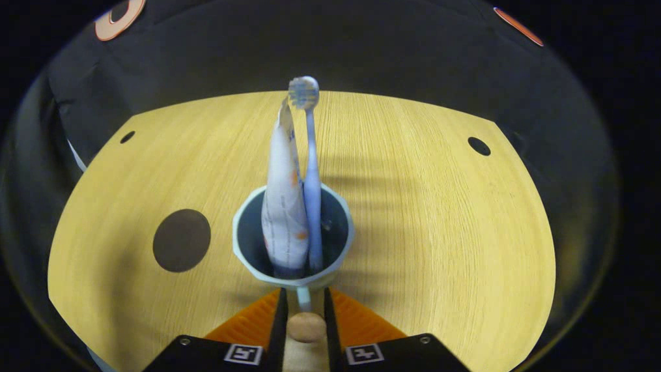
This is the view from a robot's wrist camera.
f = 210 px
The wooden desktop at (437, 223) appears at a camera distance of 8.6 inches.
From the lens, point (465, 276) is about 7.1 inches away.
Point (146, 98) has a depth from the camera of 14.4 inches.
Seen from the camera, of point (363, 195) and point (207, 78) the further one is point (207, 78).
